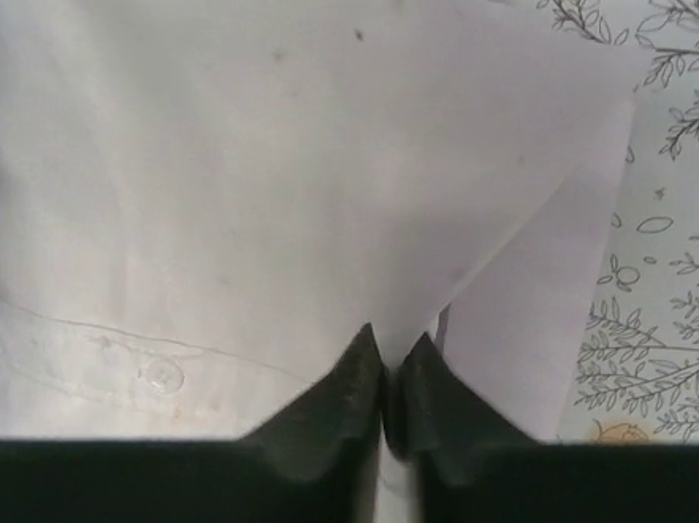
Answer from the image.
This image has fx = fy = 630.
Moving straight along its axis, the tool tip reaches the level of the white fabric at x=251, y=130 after 93 mm.
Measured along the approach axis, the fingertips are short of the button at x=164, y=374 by 39 mm.
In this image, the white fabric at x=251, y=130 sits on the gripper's left.
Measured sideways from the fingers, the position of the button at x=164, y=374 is 90 mm to the left.
